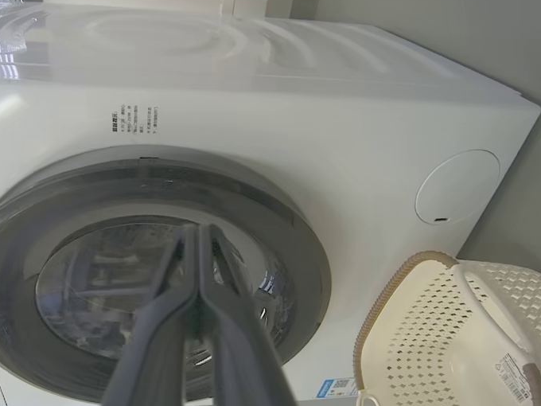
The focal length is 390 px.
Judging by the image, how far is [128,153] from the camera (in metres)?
0.356

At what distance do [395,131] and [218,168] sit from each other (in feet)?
0.619

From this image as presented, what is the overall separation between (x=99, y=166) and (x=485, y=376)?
0.558 metres

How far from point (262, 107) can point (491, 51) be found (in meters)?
0.352

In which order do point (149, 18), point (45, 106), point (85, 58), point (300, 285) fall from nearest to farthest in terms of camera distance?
point (45, 106), point (85, 58), point (300, 285), point (149, 18)

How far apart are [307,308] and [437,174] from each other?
216 mm

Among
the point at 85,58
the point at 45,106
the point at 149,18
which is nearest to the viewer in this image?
the point at 45,106

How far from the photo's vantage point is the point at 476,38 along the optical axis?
1.869 feet

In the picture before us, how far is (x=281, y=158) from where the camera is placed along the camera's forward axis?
16.32 inches

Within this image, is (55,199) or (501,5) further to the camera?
(501,5)

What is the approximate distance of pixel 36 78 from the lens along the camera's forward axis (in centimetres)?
31.3

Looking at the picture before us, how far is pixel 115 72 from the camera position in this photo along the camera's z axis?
359 millimetres

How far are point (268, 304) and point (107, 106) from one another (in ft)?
1.039

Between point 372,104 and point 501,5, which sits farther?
point 501,5

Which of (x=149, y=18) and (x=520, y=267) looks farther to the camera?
(x=149, y=18)

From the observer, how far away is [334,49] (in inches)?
22.09

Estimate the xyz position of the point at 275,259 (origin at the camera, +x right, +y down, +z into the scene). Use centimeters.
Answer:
(0.4, 6.4, 45.3)

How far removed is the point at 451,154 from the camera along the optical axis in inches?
18.45

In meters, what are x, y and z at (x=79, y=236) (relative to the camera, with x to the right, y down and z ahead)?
(-0.211, 0.040, 0.405)

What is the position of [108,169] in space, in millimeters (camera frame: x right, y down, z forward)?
(-148, -30, 336)

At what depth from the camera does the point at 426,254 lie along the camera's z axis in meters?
0.475

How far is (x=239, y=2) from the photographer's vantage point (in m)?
1.054

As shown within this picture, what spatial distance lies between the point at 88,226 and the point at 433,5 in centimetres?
61.1
